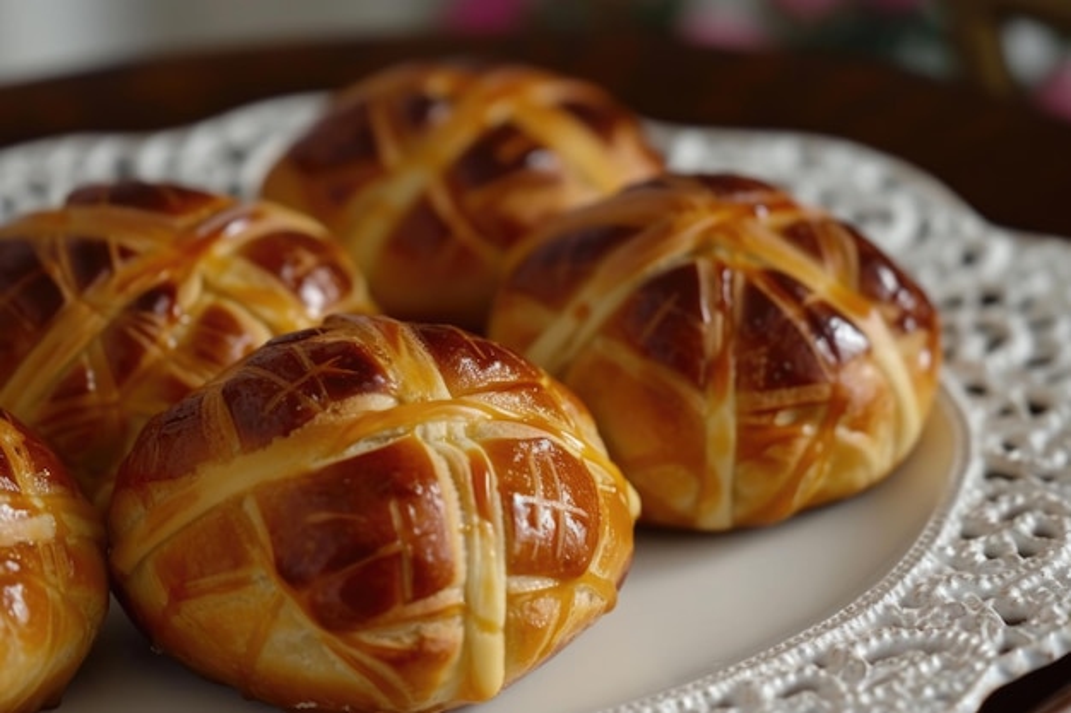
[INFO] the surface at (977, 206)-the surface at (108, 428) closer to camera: The surface at (108, 428)
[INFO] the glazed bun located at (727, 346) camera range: 46 centimeters
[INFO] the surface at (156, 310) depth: 47 centimeters
